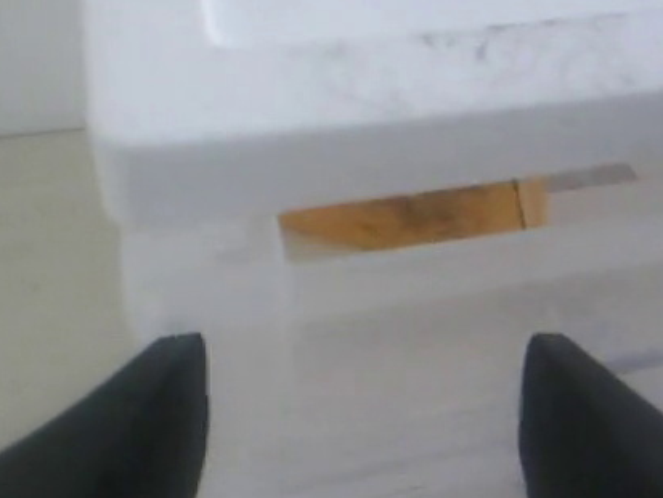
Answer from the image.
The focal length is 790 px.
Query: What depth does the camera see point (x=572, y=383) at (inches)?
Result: 3.9 inches
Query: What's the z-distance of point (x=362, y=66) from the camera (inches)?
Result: 5.1 inches
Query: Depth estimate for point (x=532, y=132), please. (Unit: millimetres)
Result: 131 millimetres
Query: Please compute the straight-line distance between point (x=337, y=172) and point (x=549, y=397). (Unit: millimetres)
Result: 48 millimetres
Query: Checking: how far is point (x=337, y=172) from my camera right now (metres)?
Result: 0.128 metres
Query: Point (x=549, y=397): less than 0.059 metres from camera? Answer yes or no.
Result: No
